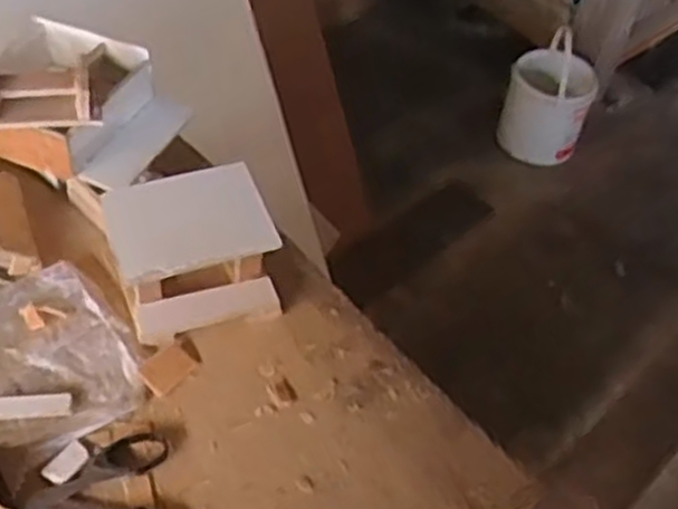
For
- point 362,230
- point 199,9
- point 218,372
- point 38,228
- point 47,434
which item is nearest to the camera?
point 47,434

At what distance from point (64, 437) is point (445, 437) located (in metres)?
0.271

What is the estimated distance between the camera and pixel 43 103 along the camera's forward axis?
0.682 m

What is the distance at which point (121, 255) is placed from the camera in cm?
62.6

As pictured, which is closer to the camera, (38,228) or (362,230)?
(38,228)

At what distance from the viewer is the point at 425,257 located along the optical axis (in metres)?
2.038

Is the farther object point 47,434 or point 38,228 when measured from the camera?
point 38,228

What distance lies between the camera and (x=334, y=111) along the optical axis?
6.140 ft

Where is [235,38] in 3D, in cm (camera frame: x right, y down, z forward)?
(-17.9, -37.3, 147.1)

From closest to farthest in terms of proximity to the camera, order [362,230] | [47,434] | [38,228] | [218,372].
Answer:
[47,434] → [218,372] → [38,228] → [362,230]

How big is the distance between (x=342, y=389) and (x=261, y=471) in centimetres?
9.2

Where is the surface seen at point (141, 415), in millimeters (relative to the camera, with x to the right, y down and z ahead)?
(-141, 115, 613)

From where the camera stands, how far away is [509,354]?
2.059 m

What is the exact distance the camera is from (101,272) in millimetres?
709

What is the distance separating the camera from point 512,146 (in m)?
2.841

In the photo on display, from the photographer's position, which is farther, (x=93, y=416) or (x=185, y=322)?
(x=185, y=322)

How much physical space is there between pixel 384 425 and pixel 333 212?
52.89 inches

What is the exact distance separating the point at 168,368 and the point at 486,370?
1467 mm

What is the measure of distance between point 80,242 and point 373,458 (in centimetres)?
30.8

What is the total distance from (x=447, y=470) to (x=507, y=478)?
0.139ft

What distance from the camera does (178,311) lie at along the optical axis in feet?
2.203

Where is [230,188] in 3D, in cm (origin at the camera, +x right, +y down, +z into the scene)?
(-8.4, -5.2, 67.0)

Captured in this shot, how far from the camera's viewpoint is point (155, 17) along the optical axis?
151.2 centimetres
